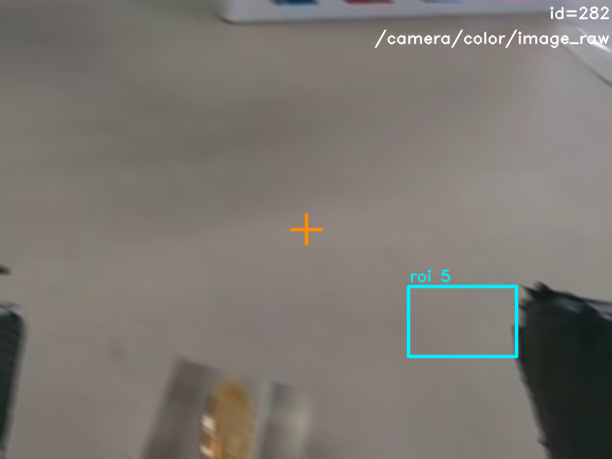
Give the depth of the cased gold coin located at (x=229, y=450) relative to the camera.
Approximately 14.4 centimeters
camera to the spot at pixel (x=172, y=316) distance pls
Approximately 18.6 centimeters
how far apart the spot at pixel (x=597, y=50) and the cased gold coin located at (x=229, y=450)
Approximately 28.9 centimeters
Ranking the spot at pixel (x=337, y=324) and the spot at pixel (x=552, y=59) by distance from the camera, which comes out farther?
The spot at pixel (x=552, y=59)
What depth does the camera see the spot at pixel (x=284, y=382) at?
Approximately 17.5 centimeters
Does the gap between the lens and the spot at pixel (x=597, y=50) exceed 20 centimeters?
Yep
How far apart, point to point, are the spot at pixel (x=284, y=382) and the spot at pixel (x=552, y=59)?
Approximately 23.2 centimeters
